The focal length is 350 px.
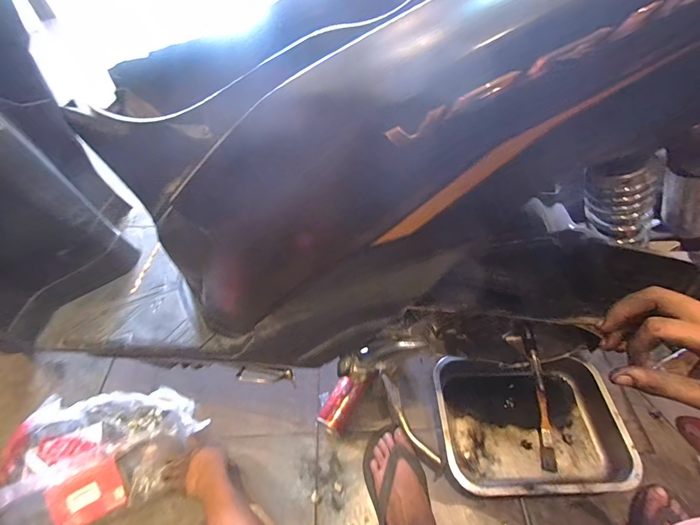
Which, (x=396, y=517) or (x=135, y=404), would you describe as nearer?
(x=396, y=517)

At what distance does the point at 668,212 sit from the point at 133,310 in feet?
2.673

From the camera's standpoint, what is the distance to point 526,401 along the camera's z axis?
2.625 ft

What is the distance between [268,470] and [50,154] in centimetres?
75.5

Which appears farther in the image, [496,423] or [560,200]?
[496,423]

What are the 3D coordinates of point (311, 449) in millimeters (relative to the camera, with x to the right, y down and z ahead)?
(-83, 410, 760)

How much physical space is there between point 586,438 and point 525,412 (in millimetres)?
127

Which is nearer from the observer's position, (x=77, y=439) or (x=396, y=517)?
(x=396, y=517)

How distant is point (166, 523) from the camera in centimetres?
69.1

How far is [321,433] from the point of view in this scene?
78.5 cm

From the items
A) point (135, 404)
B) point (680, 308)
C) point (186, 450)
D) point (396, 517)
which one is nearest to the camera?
point (680, 308)

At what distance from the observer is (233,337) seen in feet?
1.788

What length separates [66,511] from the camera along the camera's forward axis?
673 mm

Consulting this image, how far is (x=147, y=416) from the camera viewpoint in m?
0.773

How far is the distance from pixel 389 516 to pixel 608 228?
0.612 m

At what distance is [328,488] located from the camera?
28.21 inches

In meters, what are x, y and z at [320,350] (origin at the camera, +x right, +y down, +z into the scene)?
(-0.040, 0.119, 0.465)

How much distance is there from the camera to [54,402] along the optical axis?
0.802m

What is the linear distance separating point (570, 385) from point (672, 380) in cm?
62.7

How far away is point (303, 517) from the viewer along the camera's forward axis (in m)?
0.710

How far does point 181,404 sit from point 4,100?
2.195 ft

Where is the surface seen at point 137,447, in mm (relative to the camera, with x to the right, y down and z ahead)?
(-446, 390, 731)

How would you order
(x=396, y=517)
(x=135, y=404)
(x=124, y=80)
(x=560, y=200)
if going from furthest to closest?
(x=135, y=404) → (x=396, y=517) → (x=124, y=80) → (x=560, y=200)
